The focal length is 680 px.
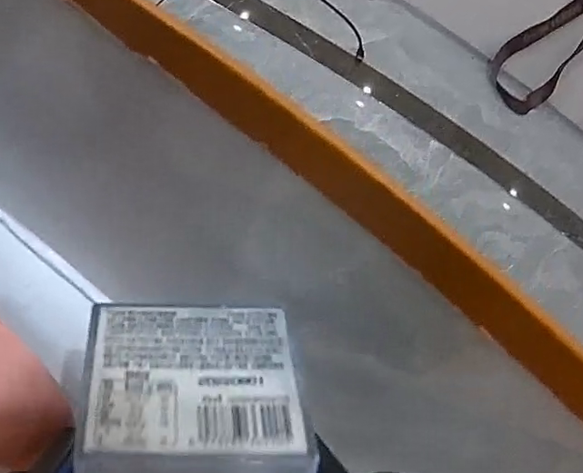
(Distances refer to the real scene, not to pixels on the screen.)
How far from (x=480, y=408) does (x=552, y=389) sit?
0.064 ft

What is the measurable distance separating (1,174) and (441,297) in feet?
0.425

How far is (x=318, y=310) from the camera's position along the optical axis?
0.475 feet

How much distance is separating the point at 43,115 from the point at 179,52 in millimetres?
52

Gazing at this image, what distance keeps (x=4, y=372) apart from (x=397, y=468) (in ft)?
0.336

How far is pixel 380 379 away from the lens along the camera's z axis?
149 mm

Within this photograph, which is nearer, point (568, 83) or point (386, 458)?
point (386, 458)

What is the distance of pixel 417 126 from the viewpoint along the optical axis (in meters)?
0.912

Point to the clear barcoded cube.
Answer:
(195,390)

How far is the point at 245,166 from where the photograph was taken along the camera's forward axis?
0.128 m

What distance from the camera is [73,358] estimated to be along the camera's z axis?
7.58 inches

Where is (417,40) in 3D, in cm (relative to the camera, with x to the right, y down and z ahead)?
(19.9, -30.3, 101.5)

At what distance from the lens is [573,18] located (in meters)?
0.932

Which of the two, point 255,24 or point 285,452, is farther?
point 255,24

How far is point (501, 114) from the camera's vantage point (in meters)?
1.005

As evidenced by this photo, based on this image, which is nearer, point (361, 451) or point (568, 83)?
point (361, 451)

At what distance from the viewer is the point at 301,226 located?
0.428 feet

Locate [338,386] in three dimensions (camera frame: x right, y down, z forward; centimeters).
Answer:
(1.2, 3.5, 16.0)
